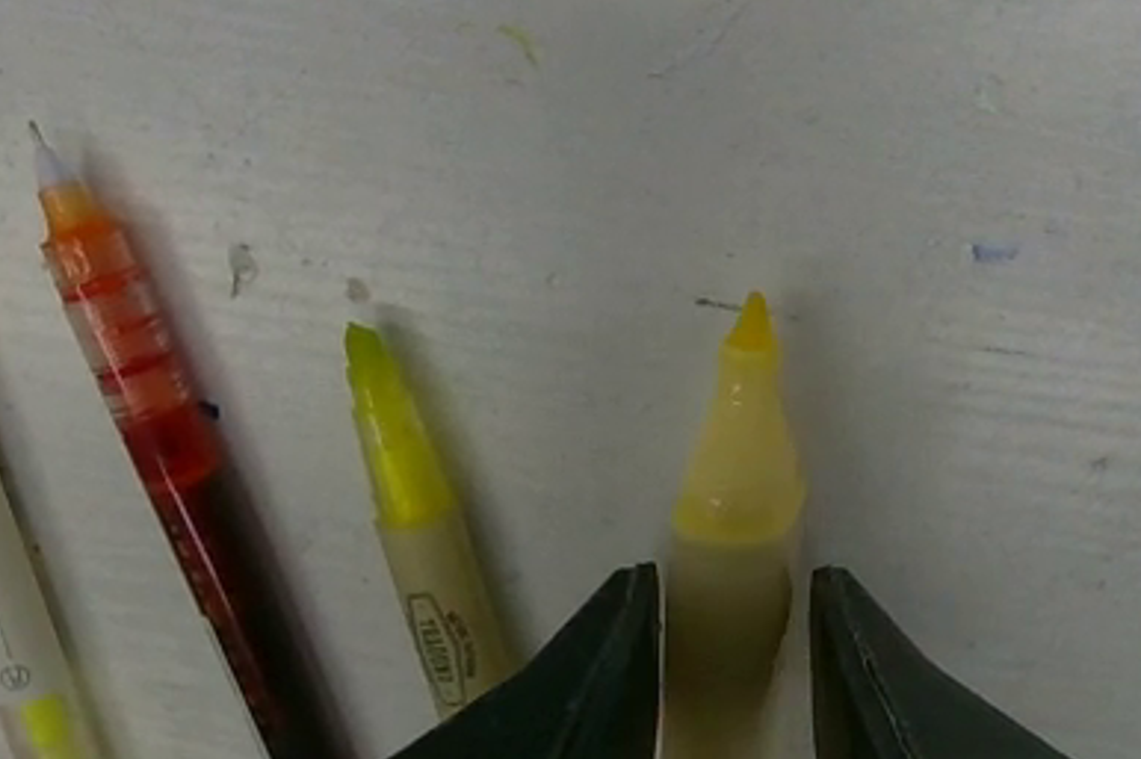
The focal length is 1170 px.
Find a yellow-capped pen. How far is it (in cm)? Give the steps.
Location: (459, 639)
Opposite edges: (376, 527), (457, 500)
Apparent span = sqrt((457 - 376)**2 + (527 - 500)**2) = 85 px
Physical span ~ 1.1 cm
Distance from the camera = focal length * physical span / apparent span = 1170 * 1.1 / 85 = 15.1 cm
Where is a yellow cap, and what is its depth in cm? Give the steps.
Location: (412, 491)
Opposite edges: (372, 330), (420, 522)
Apparent span = sqrt((420 - 372)**2 + (522 - 330)**2) = 198 px
Physical span ~ 2.5 cm
Distance from the camera = focal length * physical span / apparent span = 1170 * 2.5 / 198 = 14.8 cm
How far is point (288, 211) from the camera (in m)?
0.14
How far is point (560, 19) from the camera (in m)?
0.14
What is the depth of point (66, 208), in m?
0.14
